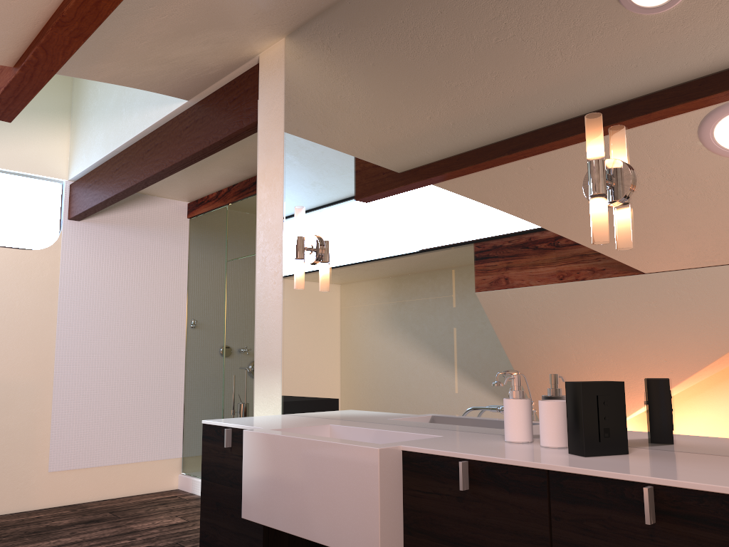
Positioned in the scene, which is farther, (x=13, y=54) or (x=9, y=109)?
(x=9, y=109)

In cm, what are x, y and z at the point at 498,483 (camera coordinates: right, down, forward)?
(29, 40, 137)

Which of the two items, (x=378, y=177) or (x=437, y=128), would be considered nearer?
(x=437, y=128)

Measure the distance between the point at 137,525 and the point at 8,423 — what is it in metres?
1.28

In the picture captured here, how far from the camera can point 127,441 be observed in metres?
5.14

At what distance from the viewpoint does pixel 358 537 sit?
1.58 metres

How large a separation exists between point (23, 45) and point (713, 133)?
2.03 metres

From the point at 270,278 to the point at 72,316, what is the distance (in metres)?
2.88

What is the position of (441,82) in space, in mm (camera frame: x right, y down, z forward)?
(257, -719, 2102)

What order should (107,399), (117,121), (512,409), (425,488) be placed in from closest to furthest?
(425,488) < (512,409) < (117,121) < (107,399)

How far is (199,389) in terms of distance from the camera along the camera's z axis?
17.4 ft

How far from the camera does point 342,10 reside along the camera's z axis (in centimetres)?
256

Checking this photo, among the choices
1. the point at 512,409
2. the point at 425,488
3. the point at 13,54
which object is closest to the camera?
the point at 425,488

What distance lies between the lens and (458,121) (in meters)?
2.03

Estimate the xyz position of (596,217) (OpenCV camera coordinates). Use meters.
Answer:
(0.57, -0.20, 1.55)

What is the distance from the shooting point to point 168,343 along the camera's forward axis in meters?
5.44

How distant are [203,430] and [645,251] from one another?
162cm

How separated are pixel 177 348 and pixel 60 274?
3.72 feet

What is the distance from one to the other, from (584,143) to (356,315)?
99cm

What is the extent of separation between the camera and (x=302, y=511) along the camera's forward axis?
175 cm

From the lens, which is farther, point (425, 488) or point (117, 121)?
point (117, 121)

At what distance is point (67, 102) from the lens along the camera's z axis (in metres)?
5.11

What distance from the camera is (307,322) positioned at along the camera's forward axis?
251 centimetres
